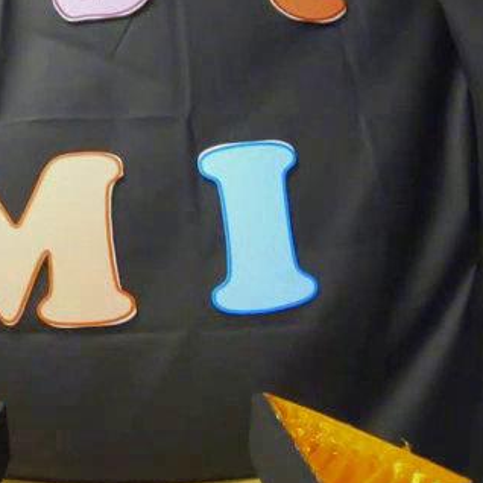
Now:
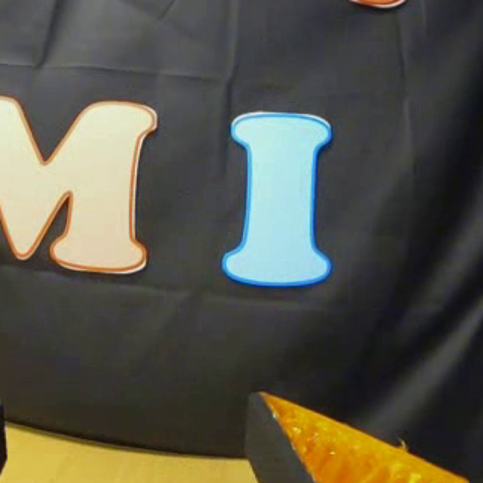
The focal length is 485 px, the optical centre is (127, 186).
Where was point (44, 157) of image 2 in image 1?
[14, 218]
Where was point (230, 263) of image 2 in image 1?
[219, 297]
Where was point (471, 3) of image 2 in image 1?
[408, 7]
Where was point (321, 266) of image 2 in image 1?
[308, 285]
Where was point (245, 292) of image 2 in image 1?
[238, 322]
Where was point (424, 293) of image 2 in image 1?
[408, 295]
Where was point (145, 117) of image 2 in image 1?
[110, 164]
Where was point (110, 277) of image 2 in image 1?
[102, 329]
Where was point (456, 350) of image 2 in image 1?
[447, 341]
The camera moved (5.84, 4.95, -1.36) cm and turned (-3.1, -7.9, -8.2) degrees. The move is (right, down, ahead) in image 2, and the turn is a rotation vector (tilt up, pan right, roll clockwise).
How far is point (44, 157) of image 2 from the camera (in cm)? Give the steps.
Match in image 1: (14, 218)
Lens distortion: too large to triangulate
Depth by eye ≈ 77.5 cm
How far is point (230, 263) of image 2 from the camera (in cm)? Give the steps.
Match in image 1: (219, 297)
Lens distortion: too large to triangulate
Depth by eye ≈ 71.7 cm
